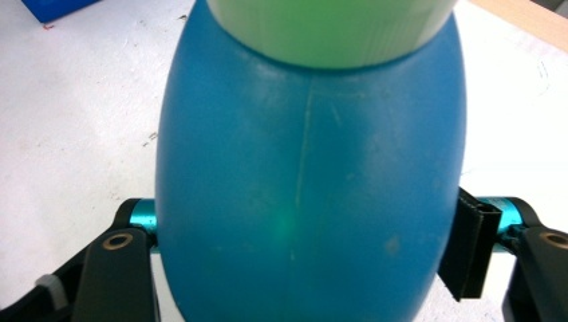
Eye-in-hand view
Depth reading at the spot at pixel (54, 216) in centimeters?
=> 20.3
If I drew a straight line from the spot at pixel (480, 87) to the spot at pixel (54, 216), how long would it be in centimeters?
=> 35.6
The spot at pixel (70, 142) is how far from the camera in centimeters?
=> 23.1
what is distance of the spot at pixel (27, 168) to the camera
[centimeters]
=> 22.1
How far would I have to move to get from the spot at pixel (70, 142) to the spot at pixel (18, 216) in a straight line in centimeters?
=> 6.3
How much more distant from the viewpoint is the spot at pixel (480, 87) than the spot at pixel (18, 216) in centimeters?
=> 5.2
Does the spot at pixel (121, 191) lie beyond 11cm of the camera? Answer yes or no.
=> yes
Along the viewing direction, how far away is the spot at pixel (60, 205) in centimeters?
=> 20.7
